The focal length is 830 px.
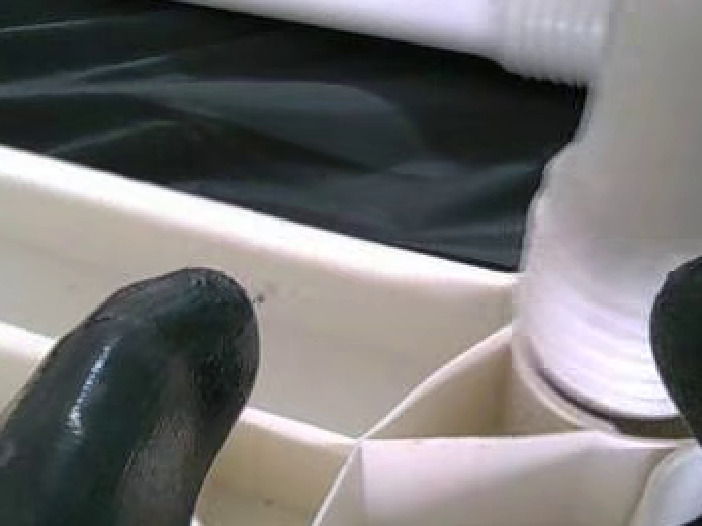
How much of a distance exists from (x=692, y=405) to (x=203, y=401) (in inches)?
2.15

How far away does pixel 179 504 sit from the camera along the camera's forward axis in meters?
0.076

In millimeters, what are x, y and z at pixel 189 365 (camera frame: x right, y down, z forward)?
(-16, 10, 81)

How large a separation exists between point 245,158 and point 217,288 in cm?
23.8

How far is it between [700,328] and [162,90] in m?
0.305

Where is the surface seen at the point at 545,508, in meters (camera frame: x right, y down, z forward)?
(0.042, 0.053, 0.176)

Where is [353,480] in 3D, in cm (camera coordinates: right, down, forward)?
(0.1, 4.6, 17.3)

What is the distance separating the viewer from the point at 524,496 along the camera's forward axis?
0.175 m

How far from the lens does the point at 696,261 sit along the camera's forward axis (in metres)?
0.100

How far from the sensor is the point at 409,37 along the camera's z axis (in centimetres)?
34.9

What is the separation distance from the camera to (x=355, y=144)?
32.4cm

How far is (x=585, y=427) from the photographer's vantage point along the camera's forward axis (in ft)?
0.555

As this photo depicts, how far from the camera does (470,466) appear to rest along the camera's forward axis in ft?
0.567

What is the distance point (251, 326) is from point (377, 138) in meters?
0.232

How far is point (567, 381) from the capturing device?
0.168 meters

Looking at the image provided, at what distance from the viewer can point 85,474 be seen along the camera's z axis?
0.062m
